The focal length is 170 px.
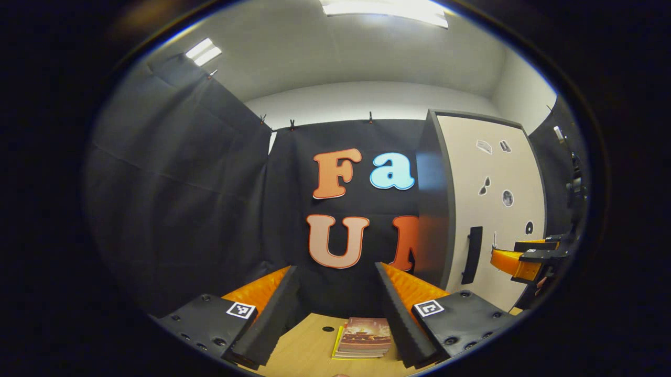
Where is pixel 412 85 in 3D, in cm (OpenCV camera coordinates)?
(112.1, -169.6, 173.3)

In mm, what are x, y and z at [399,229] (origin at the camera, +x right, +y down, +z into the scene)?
(312, 214, 732)

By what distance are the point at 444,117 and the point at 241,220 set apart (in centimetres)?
95.4

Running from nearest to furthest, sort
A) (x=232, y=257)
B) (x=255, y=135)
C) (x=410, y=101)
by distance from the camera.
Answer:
(x=232, y=257)
(x=255, y=135)
(x=410, y=101)

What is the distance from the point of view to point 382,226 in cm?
77.1

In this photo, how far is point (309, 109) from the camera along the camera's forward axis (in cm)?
196.1

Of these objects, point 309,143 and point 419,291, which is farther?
point 309,143

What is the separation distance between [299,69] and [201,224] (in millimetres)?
2262

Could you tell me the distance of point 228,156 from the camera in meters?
0.683

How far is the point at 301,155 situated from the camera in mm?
1007

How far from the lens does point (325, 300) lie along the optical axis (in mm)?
730

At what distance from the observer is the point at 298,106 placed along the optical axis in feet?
6.550

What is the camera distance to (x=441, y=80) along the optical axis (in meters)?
1.494

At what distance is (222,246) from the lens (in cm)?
58.2

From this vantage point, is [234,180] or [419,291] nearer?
[419,291]

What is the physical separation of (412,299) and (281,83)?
8.883 feet

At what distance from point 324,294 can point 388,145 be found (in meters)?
1.018

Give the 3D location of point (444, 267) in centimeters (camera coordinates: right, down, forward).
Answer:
(25.3, 20.2, 28.0)

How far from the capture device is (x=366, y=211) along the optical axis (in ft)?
2.678

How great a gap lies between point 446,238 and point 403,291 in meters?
0.301

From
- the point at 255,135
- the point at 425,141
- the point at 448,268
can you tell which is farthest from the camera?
the point at 255,135

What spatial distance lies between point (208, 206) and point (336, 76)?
2.304 meters

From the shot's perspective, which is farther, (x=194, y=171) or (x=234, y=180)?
(x=234, y=180)
